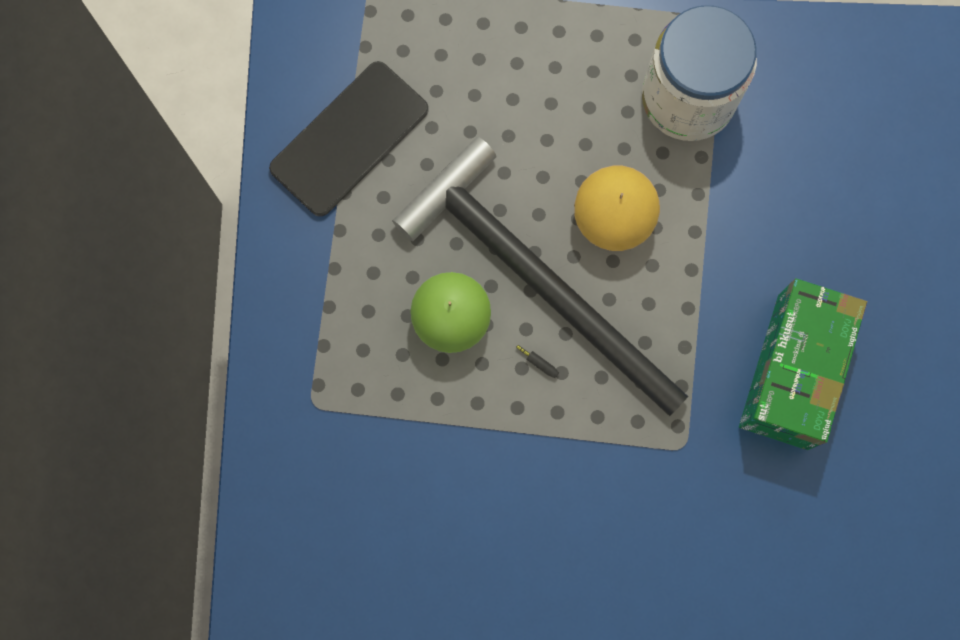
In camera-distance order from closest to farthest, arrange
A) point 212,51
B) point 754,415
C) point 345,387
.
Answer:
point 754,415 < point 345,387 < point 212,51

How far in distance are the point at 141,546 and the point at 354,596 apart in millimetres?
587

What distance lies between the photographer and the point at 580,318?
1197 millimetres

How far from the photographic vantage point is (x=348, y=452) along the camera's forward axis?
3.942 ft

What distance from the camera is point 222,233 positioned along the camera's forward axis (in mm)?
2096

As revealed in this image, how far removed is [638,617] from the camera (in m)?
1.17

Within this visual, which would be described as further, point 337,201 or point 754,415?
point 337,201

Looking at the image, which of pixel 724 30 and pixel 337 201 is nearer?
pixel 724 30

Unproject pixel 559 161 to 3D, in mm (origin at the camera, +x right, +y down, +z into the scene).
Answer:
(74, -147, 1250)

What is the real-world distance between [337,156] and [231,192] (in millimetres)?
905

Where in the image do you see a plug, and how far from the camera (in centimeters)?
[540,362], 120.4 centimeters

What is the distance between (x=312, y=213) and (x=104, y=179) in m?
0.34

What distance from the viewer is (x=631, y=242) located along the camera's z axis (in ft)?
3.90

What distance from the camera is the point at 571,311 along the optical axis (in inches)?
47.19

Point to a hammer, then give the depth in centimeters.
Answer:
(530,269), 120.5 centimeters

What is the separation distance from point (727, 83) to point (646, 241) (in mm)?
169

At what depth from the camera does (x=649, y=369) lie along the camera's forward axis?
3.898 feet

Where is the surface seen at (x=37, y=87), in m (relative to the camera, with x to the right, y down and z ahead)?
(-0.408, -0.214, 1.241)

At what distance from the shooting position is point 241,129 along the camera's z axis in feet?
6.98
